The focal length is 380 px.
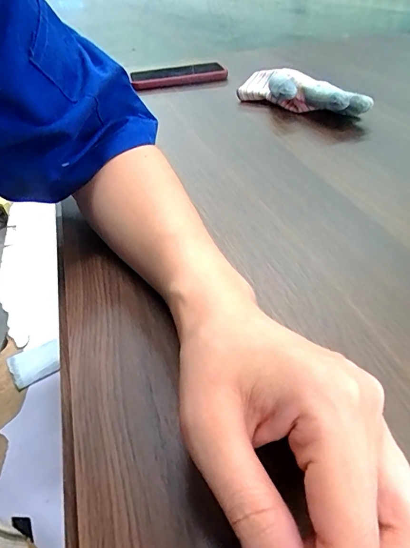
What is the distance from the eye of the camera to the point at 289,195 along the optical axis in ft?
1.136

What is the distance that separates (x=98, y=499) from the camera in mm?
163

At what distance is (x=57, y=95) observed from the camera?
241mm

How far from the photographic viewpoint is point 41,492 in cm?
39.6

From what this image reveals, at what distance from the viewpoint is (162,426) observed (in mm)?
186

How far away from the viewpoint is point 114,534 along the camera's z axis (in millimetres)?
153

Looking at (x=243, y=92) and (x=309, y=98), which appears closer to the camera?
(x=309, y=98)

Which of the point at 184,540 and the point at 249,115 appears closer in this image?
the point at 184,540

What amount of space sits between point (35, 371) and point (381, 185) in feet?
1.562

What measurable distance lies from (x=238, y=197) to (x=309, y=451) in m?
0.260

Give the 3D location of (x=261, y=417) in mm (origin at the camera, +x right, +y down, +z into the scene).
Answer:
(20, 51, 133)

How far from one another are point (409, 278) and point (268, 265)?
0.094m

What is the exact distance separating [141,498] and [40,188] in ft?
0.720

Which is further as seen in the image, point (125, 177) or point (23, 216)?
point (23, 216)

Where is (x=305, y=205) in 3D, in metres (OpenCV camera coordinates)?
(0.089, -0.061, 0.334)

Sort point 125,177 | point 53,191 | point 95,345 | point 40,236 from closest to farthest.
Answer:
point 95,345, point 125,177, point 53,191, point 40,236

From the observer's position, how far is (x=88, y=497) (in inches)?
6.46

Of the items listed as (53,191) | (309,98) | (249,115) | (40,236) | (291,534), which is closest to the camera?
(291,534)

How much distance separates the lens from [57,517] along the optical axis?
382mm

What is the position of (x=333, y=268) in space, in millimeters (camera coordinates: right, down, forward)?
(90, -3, 264)

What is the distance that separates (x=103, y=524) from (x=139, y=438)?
0.037 meters

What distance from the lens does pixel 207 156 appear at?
41.2 cm

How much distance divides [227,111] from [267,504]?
529 mm
